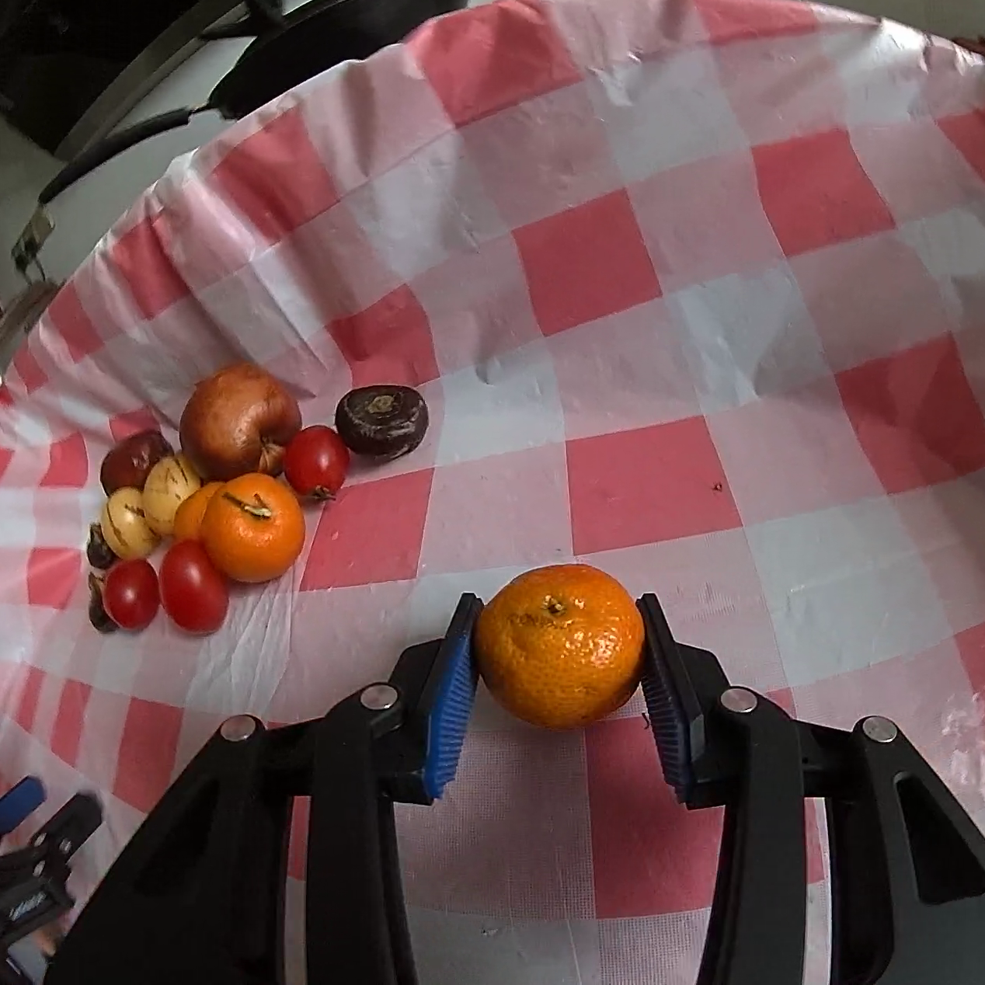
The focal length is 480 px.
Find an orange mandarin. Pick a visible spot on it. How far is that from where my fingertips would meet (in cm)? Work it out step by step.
Where the fingertips would meet: at (559, 624), depth ≈ 12.9 cm
Orange mandarin: at (558, 645), depth ≈ 9.3 cm
Ahead = object depth − fingertip depth = 9.3 − 12.9 = -3.6 cm
Right of the fingertips ≈ 0.0 cm
Down from the fingertips ≈ -0.6 cm
Straight-line distance = √(ahead² + right² + down²) = √((-3.6)² + 0.0² + (-0.6)²) = 3.6 cm
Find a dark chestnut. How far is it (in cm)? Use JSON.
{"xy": [382, 422], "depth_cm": 19.6}
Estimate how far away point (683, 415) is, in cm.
18.3
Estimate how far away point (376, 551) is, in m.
0.18
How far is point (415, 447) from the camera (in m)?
0.21
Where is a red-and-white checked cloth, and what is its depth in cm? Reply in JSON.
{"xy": [632, 302], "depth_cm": 19.0}
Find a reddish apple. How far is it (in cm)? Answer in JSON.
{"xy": [237, 422], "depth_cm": 18.8}
